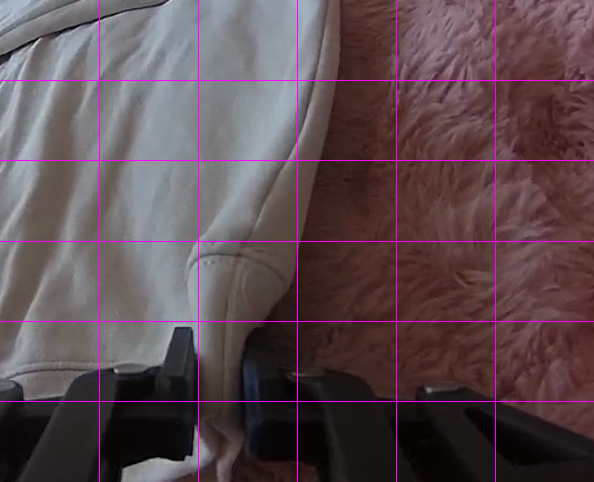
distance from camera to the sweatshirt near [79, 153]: 0.28 m
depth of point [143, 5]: 0.34 m
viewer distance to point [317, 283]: 0.19 m
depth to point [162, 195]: 0.25 m
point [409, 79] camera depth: 0.21 m
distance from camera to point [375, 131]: 0.22 m
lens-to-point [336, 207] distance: 0.21 m
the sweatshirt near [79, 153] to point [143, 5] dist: 0.12 m
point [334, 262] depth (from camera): 0.20 m
